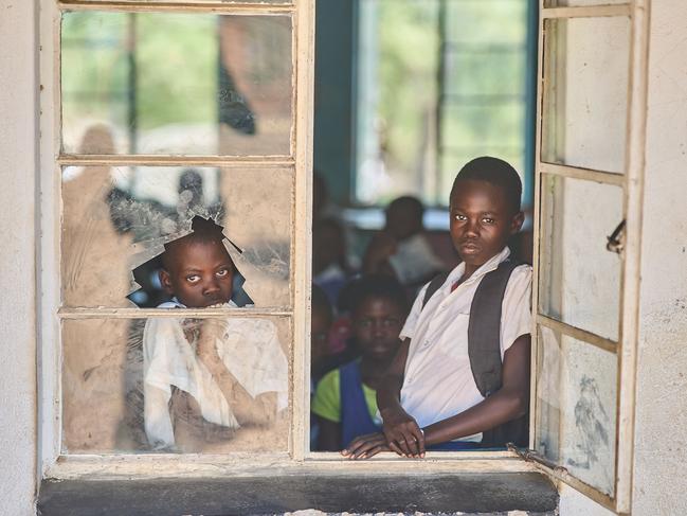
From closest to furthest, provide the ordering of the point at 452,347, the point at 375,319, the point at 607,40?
the point at 607,40, the point at 452,347, the point at 375,319

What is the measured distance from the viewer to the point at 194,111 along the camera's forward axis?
6234mm

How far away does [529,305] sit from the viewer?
6918 mm

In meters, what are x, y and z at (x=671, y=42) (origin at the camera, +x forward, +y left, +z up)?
(6.12, -0.87, 0.57)

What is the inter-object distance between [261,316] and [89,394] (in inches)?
20.6

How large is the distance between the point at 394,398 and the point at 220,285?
1041mm

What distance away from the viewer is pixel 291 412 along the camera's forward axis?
6.49 m

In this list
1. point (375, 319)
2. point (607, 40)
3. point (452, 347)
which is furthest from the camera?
point (375, 319)

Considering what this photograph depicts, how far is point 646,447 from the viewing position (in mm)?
6375

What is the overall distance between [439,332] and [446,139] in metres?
9.57

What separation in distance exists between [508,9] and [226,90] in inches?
408

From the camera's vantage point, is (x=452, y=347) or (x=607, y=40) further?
(x=452, y=347)

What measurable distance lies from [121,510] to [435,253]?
302 inches

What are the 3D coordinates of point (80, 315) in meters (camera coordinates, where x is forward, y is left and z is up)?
(6.32, 0.72, -0.16)

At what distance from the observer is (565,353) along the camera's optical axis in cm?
635

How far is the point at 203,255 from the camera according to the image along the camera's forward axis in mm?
6430

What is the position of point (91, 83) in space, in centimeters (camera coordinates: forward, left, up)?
(619, 67, 47)

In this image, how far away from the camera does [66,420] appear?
21.1 feet

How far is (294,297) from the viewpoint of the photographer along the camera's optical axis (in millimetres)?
6383

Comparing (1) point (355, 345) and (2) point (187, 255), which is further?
(1) point (355, 345)

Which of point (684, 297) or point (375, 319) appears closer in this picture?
point (684, 297)

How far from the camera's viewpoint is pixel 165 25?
6.27 m

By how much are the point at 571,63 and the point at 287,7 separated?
0.79 metres
